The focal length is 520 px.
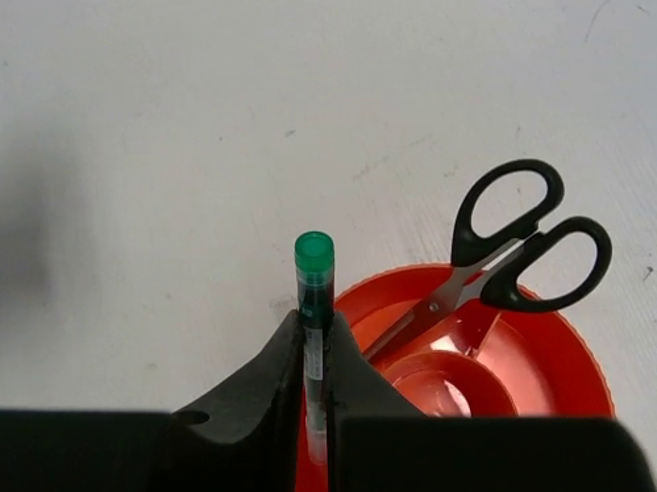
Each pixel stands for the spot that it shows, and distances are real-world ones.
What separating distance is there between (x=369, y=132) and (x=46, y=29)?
308 mm

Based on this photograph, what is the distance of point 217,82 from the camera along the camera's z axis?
0.412 m

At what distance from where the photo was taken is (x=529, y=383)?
0.277 meters

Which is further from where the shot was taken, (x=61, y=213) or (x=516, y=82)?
(x=61, y=213)

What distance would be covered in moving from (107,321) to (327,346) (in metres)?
0.288

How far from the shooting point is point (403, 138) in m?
0.371

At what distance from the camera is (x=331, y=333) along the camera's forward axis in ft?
0.415

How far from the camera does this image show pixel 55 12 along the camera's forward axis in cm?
46.4

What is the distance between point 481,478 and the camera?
0.031m

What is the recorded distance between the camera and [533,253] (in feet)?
0.686

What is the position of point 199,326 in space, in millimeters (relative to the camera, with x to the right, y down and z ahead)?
(-88, 56, 353)

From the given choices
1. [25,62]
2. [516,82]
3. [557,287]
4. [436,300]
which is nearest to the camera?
[436,300]

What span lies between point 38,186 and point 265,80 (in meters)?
0.197

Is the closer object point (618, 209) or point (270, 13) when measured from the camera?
point (618, 209)

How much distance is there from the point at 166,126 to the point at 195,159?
40 mm

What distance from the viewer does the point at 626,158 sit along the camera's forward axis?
34.0cm

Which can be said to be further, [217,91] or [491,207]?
[217,91]

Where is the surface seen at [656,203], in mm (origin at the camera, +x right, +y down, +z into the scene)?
(212, -28, 328)

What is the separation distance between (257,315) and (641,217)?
0.850 ft

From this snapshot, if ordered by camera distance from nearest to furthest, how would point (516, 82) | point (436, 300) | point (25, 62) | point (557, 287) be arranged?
point (436, 300), point (557, 287), point (516, 82), point (25, 62)

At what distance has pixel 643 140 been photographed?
342 millimetres

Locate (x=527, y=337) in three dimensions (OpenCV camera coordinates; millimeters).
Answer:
(106, 49, 270)

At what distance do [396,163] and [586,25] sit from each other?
173mm
